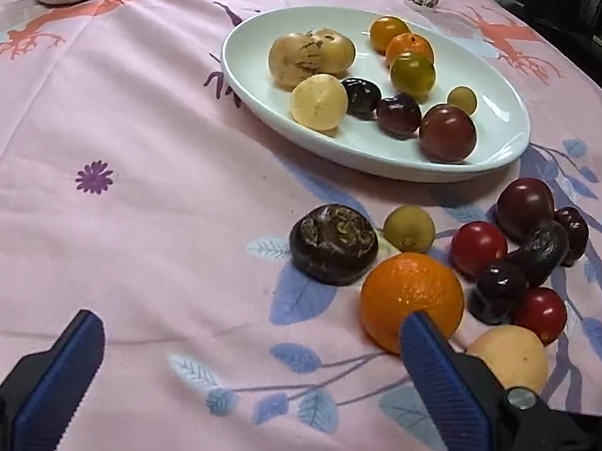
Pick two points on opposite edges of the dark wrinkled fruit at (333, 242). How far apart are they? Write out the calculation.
Actual span ≈ 4.0 cm
Edge pixels: (316, 280), (350, 208)
Apparent span = √((350 − 316)² + (280 − 208)²) = 80 px
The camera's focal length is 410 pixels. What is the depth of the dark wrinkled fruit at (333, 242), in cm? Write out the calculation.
Depth = focal length × actual span ÷ apparent span = 410 × 4.0 ÷ 80 = 20.5 cm
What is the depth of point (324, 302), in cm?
18.9
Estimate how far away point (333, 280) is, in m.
0.193
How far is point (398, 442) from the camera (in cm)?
13.9
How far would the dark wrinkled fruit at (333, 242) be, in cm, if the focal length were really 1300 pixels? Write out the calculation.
Depth = focal length × actual span ÷ apparent span = 1300 × 4.0 ÷ 80 = 65.0 cm
